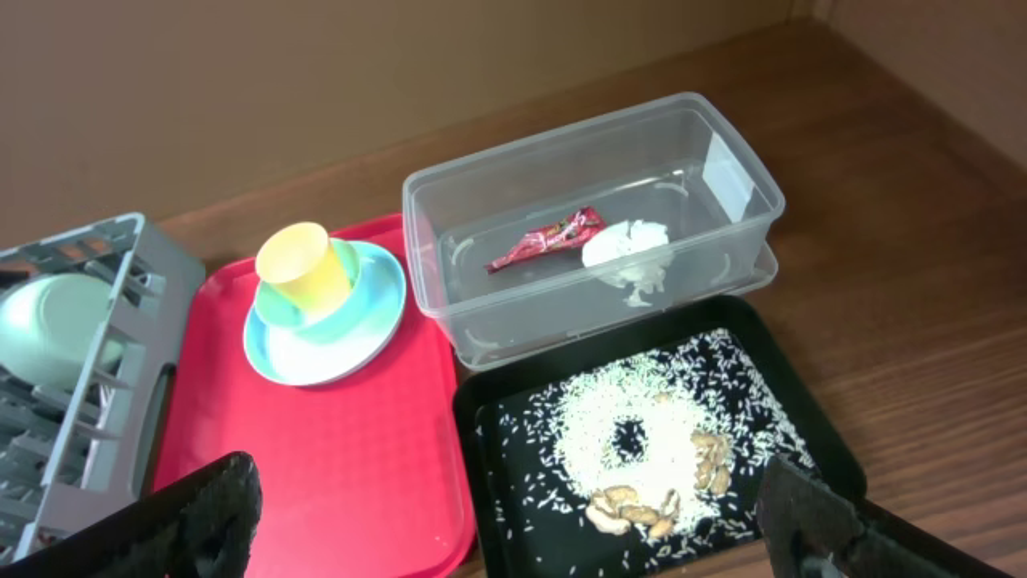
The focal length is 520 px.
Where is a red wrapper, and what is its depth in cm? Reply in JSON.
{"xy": [565, 235], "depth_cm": 55.2}
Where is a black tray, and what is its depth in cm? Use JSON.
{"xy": [572, 546], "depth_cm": 39.2}
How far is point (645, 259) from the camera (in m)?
0.42
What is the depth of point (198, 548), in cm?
7.8
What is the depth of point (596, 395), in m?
0.46
